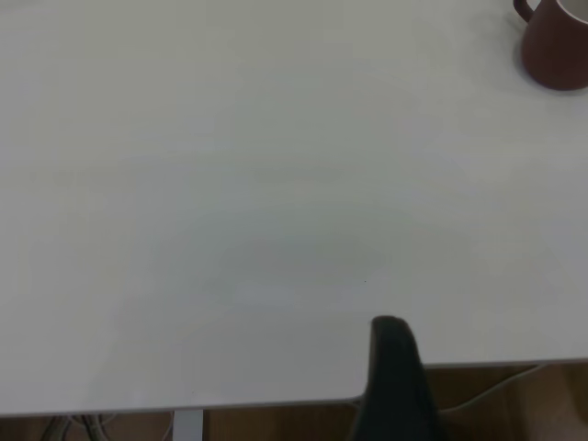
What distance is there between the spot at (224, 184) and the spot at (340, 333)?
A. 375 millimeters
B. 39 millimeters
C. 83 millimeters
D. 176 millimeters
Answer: D.
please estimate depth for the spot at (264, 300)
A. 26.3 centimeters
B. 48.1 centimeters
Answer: B.
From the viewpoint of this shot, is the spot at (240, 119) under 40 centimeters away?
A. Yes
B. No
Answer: B.
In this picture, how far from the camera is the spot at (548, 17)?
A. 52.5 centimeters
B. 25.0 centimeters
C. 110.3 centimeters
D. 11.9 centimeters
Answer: A.
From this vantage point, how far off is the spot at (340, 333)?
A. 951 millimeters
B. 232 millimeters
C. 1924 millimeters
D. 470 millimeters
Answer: D.
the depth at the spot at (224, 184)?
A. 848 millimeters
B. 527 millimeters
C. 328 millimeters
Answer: B.
